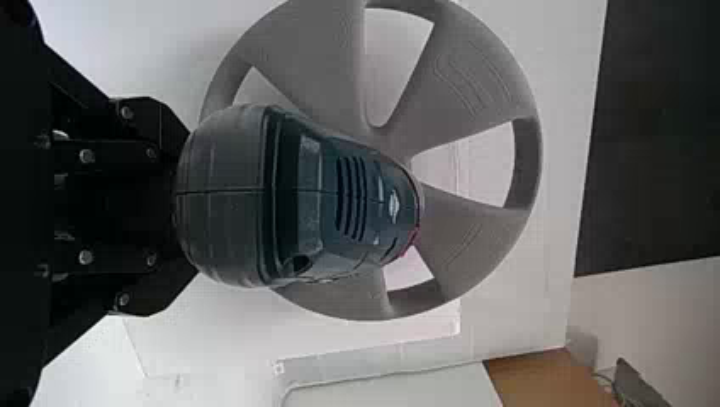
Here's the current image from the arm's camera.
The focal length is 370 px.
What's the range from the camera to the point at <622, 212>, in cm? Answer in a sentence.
The point at <622, 212> sits 117.8 cm from the camera.
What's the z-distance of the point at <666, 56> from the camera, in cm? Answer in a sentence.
Measured from the camera, the point at <666, 56> is 101.6 cm away.
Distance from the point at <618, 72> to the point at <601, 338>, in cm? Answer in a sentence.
The point at <601, 338> and the point at <618, 72> sit about 95.9 cm from each other.
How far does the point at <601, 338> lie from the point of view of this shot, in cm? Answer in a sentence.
From the viewpoint of this photo, the point at <601, 338> is 136.4 cm away.
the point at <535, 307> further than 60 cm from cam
yes
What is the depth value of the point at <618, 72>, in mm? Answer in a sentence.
In this image, the depth of the point at <618, 72> is roughly 1010 mm.
